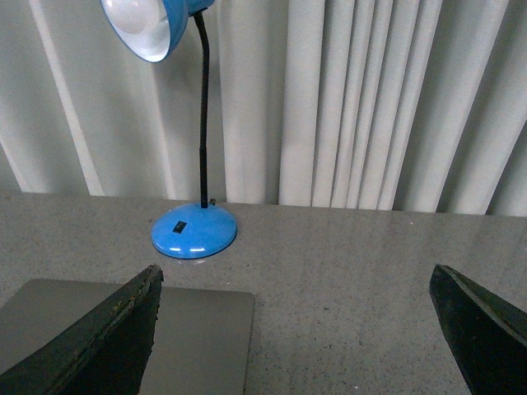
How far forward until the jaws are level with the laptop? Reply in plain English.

About 5.9 inches, forward only.

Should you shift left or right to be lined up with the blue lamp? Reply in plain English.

Looks like left.

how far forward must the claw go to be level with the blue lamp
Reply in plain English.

13.5 inches ahead.

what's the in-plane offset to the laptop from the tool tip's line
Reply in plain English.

3.0 inches left and 9.7 inches down should do it.

